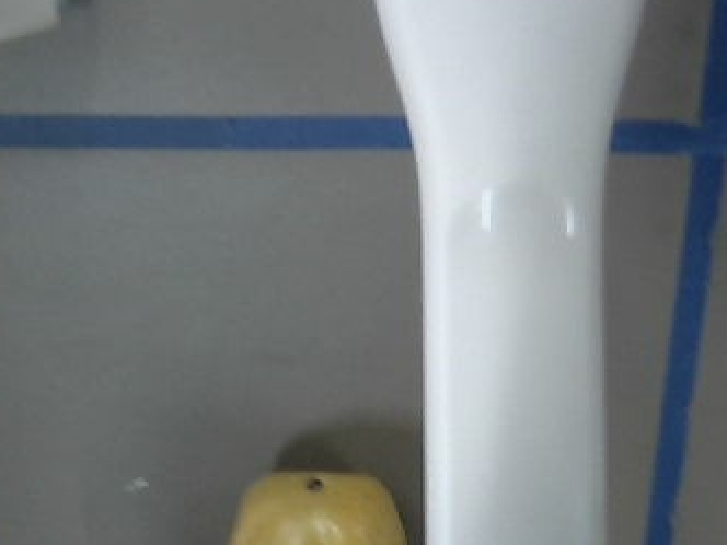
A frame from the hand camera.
1. Which is farther from the spot the photo was taken from, the spot at (x=524, y=49) or the spot at (x=73, y=160)?
The spot at (x=73, y=160)
2. what is distance of the spot at (x=136, y=432) to the camera
13.4 in
3. How far apart, point to point, are the spot at (x=40, y=237) and the spot at (x=388, y=524)?
5.4 in
